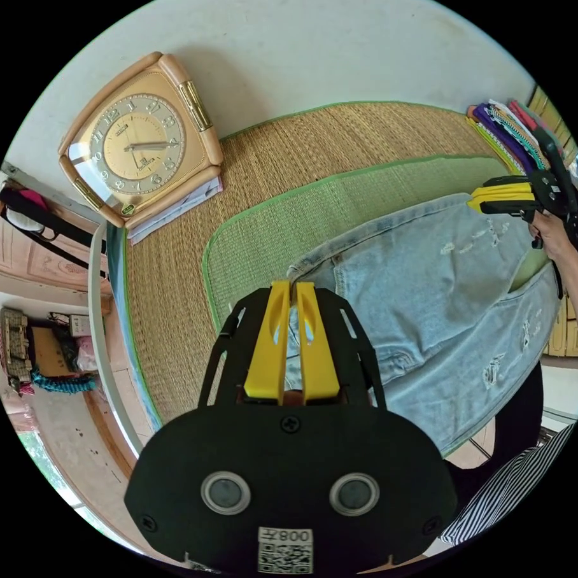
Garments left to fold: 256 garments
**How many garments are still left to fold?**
256 garments

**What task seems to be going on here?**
Someone seems to be using hand-held grippers to handle or fold clothing.

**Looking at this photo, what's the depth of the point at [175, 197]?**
about 430 mm

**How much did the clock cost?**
The photo can't show that.

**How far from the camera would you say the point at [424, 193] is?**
about 357 mm

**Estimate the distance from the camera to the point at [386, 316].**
about 331 mm

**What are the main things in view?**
A clock, woven mats, a pair of light blue jeans, a stack of colourful folded cloth, and two grippers with yellow fingers.

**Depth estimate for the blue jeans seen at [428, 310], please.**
about 321 mm

